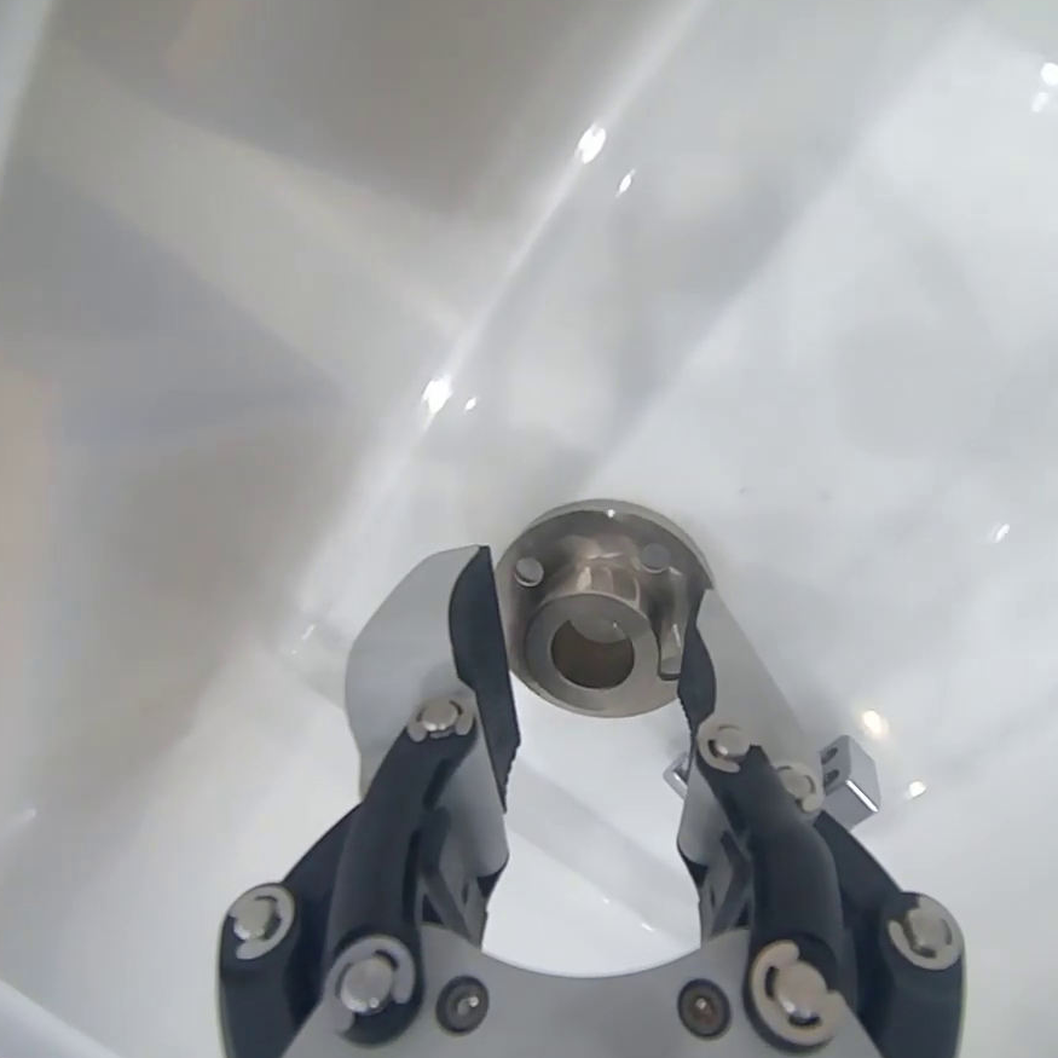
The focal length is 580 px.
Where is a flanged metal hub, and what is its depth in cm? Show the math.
Location: (625, 553)
Opposite edges: (562, 707), (627, 504)
Span in the image = sqrt((627 - 562)^2 + (707 - 504)^2) = 213 px
True span: about 4.9 cm
Distance from the camera = focal length * true span / span in the image = 580 * 4.9 / 213 = 13.3 cm
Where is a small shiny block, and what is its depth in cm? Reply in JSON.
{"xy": [843, 788], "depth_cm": 13.5}
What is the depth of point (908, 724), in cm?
14.4
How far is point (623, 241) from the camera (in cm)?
10.9
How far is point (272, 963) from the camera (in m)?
0.069
